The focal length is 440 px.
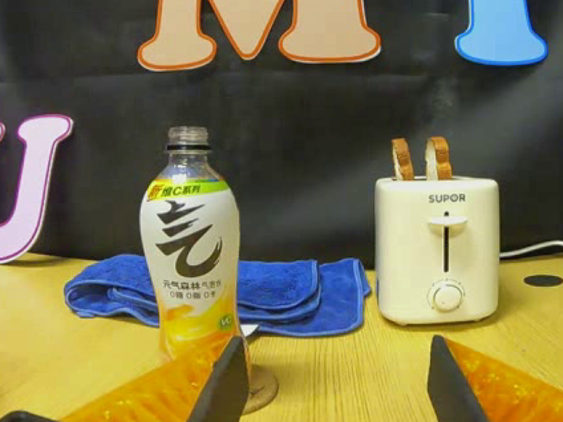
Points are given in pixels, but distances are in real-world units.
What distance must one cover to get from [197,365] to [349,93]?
513 mm

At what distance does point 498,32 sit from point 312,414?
0.60 meters

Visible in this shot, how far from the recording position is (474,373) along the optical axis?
0.379ft

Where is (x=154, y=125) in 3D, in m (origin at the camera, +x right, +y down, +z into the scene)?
(-0.195, -0.140, 0.616)

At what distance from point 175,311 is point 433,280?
23.7 cm

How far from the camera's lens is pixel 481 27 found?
51.8 cm

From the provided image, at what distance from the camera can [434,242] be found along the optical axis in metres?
0.37

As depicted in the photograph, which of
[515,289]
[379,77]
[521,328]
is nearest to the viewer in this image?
[521,328]

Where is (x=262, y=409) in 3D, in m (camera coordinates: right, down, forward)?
(-0.018, 0.154, 0.265)

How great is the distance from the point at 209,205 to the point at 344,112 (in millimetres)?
396

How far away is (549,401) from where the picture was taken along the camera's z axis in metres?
0.09

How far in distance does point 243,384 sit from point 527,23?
25.52 inches

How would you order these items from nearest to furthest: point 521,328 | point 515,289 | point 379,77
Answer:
1. point 521,328
2. point 515,289
3. point 379,77

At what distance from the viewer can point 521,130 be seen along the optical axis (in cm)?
53.1

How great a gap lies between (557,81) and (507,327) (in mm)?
420

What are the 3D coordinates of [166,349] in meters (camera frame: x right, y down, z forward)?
(-0.079, 0.106, 0.268)

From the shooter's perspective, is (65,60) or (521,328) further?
(65,60)

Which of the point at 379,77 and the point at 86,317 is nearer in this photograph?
the point at 86,317

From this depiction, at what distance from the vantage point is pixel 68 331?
0.38 m

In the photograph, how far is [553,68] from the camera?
0.51 m

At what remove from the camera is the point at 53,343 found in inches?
13.76

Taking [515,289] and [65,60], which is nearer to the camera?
[515,289]

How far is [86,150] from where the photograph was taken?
64.2 cm
